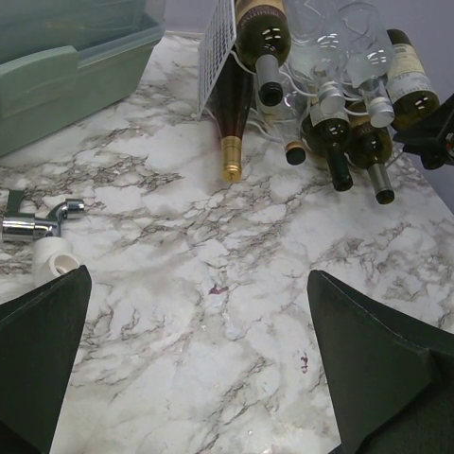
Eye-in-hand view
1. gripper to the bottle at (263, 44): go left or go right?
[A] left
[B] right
B
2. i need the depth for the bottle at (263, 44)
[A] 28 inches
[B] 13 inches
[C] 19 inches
C
